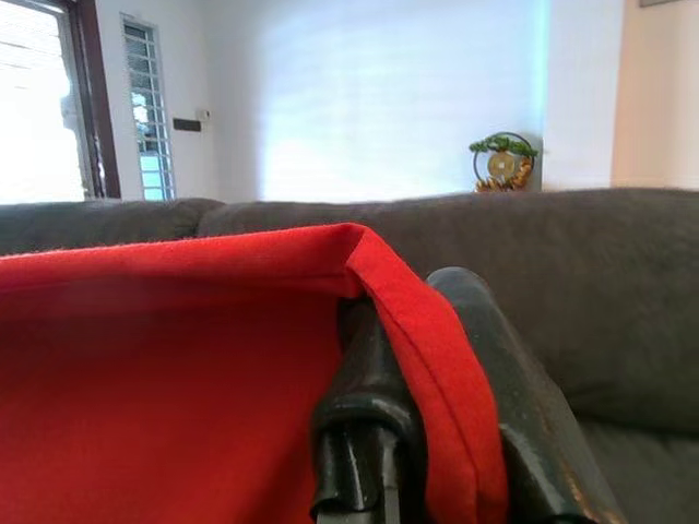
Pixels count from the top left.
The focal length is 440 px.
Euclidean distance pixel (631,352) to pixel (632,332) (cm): 1.7
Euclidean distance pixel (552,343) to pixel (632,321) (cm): 6.9
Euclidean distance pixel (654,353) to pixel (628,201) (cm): 13.9
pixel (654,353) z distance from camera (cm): 37.6
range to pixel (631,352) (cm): 37.9
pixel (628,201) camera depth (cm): 40.6
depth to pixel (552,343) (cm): 39.7
